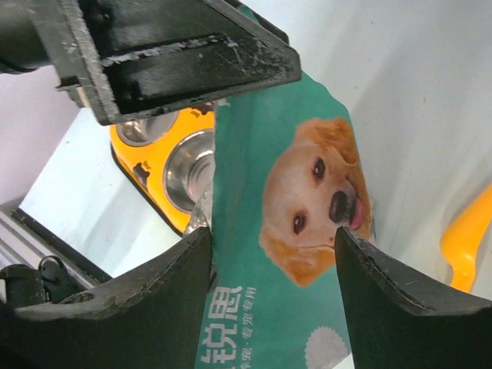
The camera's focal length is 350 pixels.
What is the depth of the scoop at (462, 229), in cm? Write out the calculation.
Actual span ~ 3.8 cm
Edges: (449, 225), (482, 235)
Span in pixels = sqrt((482 - 449)**2 + (235 - 225)**2) = 34 px
Depth = focal length * actual span / span in pixels = 350 * 3.8 / 34 = 39.1 cm
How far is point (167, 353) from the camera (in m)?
0.087
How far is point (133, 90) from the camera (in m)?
0.145
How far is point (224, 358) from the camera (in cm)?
17.8
